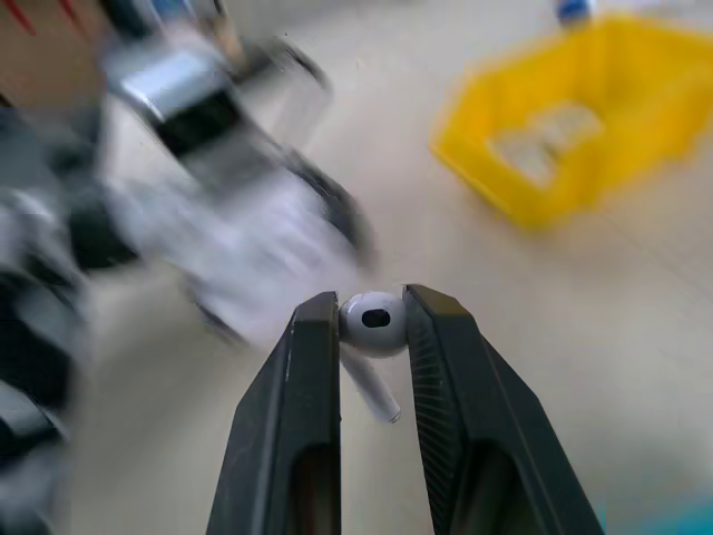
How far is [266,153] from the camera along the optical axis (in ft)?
0.722

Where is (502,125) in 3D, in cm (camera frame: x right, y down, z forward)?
(12.9, -12.2, 36.7)

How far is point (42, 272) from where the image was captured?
1.043 ft

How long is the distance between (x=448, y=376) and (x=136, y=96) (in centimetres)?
18.1

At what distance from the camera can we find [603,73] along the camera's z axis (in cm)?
38.1

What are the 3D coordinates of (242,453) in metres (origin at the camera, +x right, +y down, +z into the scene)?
(-0.015, 0.025, 0.061)

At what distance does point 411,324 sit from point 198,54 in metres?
0.164

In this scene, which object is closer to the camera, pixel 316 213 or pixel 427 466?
pixel 427 466

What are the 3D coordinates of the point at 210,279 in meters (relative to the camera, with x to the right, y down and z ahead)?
(-0.052, 0.004, 0.163)

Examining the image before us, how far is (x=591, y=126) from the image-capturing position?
36.2 centimetres

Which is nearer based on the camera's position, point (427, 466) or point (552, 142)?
point (427, 466)

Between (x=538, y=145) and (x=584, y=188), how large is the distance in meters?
0.085

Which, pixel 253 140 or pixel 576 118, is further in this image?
pixel 576 118

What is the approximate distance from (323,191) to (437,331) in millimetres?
108

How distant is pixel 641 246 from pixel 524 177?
8.9cm

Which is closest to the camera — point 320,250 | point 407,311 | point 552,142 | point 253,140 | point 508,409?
point 508,409

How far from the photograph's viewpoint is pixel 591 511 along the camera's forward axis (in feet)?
0.180

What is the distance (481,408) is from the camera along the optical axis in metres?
0.062

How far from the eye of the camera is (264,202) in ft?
0.545

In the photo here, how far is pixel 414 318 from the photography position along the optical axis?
89 millimetres

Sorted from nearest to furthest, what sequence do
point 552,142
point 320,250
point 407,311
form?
point 407,311 → point 320,250 → point 552,142

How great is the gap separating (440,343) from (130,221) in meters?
0.271

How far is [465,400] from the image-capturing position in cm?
6.3
